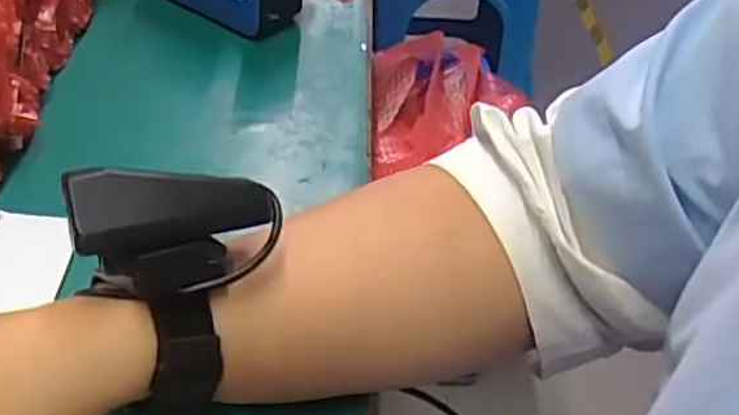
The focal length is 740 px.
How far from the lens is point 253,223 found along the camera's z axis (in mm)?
260

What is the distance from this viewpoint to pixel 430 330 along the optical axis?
11.88 inches

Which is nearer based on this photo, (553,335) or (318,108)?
(553,335)

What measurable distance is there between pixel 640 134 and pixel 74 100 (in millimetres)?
328

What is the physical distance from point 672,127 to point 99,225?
0.21 meters

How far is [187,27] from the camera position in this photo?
55.0cm

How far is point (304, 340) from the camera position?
11.05 inches

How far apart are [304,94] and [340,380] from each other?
24.0 cm

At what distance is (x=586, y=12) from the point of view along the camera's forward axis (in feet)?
6.95

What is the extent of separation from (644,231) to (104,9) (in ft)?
1.41

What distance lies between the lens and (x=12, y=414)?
0.733 feet

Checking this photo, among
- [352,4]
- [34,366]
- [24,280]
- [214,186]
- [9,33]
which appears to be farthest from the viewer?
[352,4]

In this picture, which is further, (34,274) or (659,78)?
(34,274)

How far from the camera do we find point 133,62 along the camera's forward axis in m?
0.49

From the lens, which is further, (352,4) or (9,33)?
(352,4)

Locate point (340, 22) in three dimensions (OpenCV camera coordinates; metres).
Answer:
(-0.023, -0.140, 0.566)

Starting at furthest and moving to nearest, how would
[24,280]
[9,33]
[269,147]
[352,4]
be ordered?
1. [352,4]
2. [269,147]
3. [9,33]
4. [24,280]

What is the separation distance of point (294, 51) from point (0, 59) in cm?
21.3

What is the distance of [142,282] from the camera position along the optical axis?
246 millimetres

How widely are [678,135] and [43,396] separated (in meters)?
0.24

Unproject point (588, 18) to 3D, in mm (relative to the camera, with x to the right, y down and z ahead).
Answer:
(571, -504, 2106)

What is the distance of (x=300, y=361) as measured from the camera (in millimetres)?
284

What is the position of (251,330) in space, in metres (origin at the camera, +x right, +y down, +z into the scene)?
(-0.043, 0.045, 0.268)
